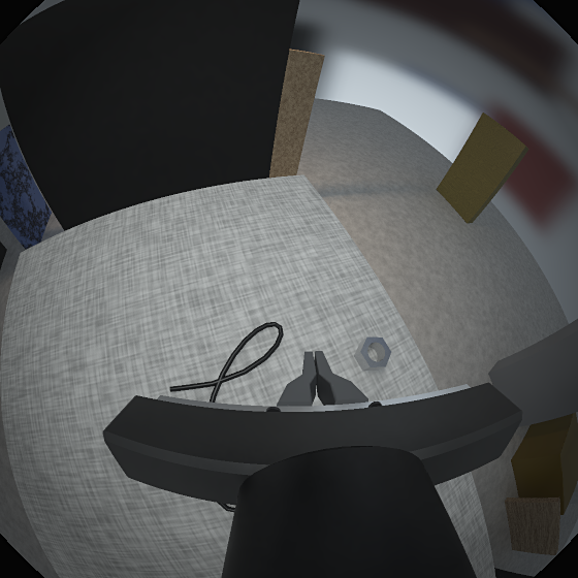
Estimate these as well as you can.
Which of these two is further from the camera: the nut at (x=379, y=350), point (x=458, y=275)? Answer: point (x=458, y=275)
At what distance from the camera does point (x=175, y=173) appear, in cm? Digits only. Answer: 45.2
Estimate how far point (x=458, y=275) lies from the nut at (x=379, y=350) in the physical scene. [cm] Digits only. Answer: 188.6
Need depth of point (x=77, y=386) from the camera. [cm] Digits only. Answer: 16.0
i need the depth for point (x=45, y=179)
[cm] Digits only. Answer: 26.7
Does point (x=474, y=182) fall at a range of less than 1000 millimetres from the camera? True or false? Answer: False.
